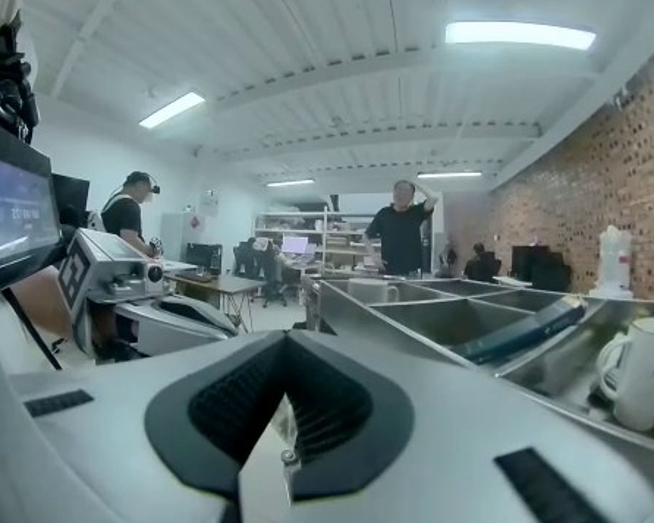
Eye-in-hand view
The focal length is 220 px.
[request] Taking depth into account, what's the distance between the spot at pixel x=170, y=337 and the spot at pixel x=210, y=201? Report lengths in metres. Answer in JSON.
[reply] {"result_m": 4.05}
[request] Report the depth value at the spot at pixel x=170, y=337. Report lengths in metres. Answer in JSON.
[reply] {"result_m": 0.16}
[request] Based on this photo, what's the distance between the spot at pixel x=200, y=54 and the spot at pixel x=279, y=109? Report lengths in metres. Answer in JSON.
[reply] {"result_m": 1.14}
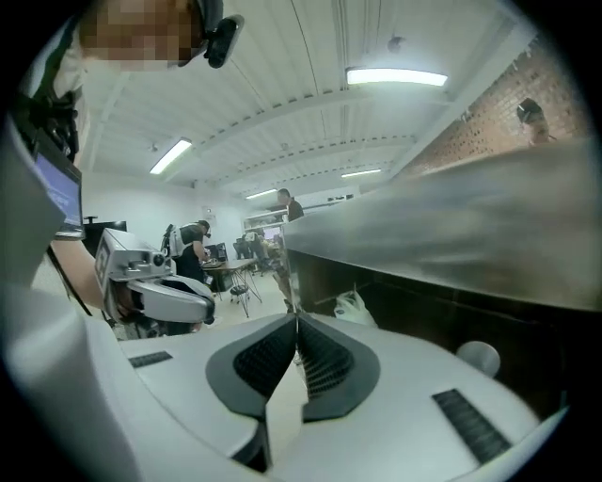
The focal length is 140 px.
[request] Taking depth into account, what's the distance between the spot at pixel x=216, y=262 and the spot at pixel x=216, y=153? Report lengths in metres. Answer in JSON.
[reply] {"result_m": 2.08}
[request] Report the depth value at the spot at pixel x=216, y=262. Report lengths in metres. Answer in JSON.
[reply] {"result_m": 2.16}
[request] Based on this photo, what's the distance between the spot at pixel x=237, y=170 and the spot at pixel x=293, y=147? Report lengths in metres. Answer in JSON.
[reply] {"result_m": 1.54}
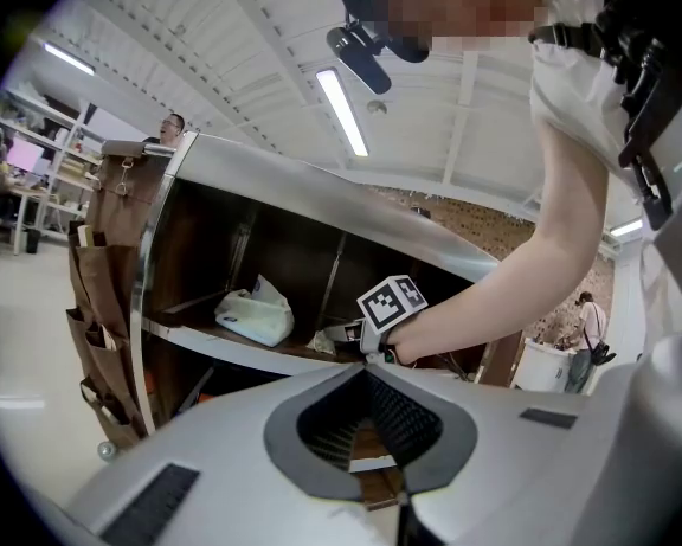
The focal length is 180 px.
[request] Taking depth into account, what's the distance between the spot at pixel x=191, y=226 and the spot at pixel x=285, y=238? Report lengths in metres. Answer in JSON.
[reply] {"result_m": 0.35}
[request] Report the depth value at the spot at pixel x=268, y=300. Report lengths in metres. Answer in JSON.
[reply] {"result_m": 0.35}
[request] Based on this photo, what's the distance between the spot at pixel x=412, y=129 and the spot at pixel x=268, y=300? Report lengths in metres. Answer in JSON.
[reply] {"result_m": 2.32}
